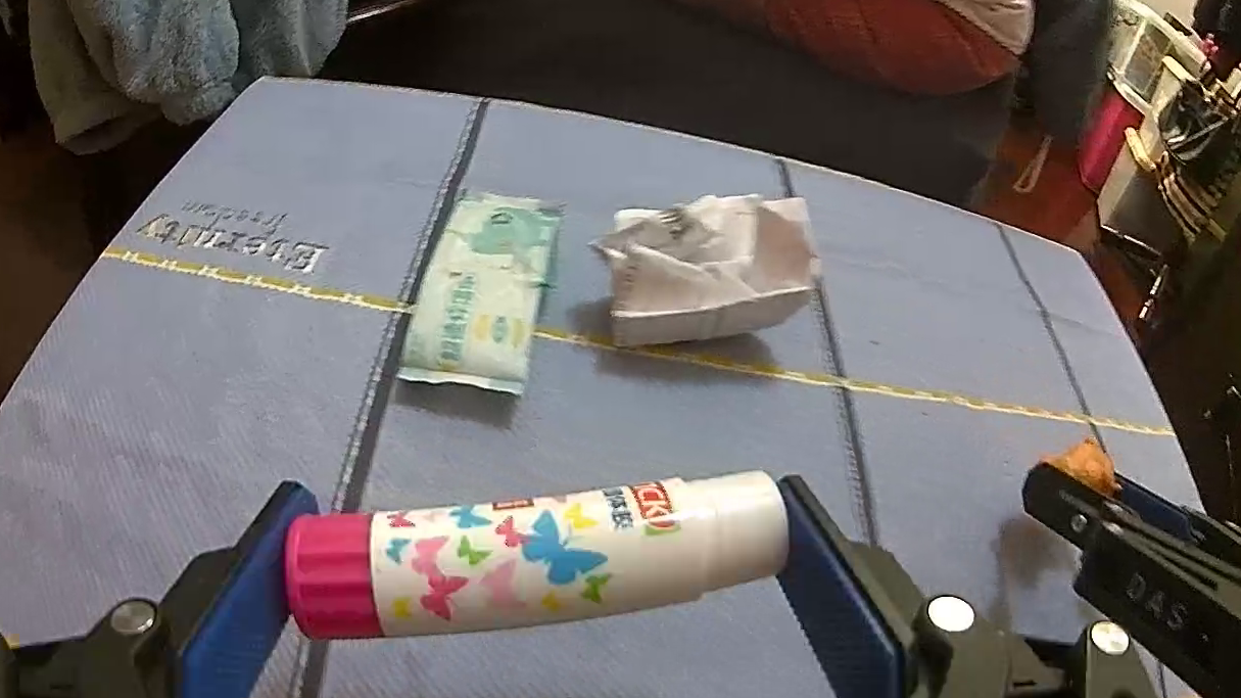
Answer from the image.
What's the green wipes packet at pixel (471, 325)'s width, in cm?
4.1
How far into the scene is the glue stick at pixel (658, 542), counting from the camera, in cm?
9.7
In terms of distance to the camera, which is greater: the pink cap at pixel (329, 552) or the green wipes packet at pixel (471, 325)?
green wipes packet
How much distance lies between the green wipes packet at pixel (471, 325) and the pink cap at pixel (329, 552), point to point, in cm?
11.7
